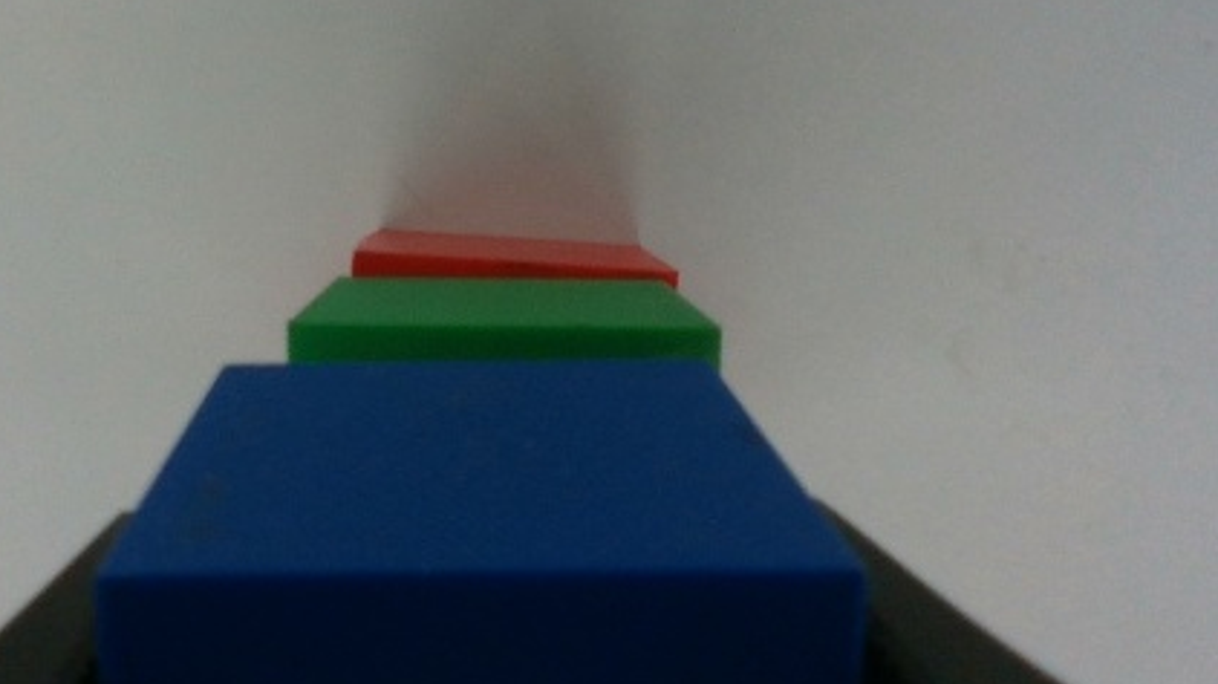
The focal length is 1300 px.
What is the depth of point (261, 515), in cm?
10.2
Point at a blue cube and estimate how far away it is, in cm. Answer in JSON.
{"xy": [483, 581], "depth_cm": 9.3}
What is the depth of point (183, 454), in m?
0.116
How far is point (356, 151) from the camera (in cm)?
24.2
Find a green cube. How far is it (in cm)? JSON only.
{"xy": [411, 321], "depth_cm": 17.2}
